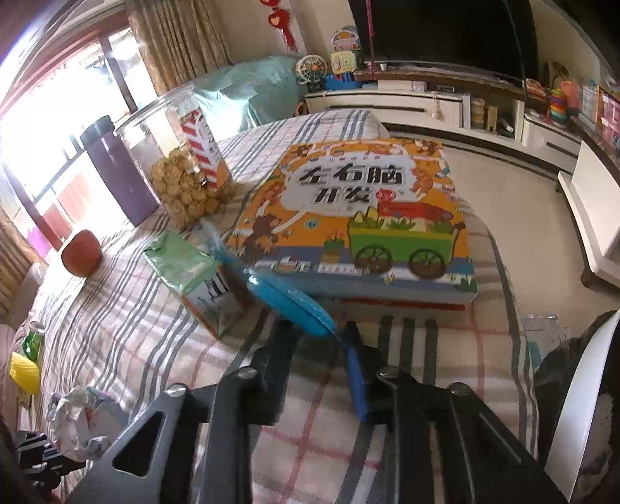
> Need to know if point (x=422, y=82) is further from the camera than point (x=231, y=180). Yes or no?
Yes
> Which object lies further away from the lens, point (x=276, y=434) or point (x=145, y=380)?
Point (x=145, y=380)
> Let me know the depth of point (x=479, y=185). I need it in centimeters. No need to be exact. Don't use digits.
Ninety centimetres
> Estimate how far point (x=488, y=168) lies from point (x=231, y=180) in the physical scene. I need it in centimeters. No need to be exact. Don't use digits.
One hundred thirty-three centimetres
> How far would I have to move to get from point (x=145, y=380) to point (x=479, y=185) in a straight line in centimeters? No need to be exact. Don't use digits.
One hundred twenty-nine centimetres
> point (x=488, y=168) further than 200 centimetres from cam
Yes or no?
No
